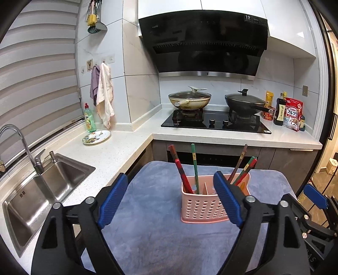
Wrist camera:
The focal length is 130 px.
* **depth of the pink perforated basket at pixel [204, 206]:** 0.28 m
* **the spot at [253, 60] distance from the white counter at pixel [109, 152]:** 1.21 m
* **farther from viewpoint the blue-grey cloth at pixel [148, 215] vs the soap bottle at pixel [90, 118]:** The soap bottle
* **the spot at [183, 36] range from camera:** 0.69 m
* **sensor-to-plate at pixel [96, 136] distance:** 0.76 m
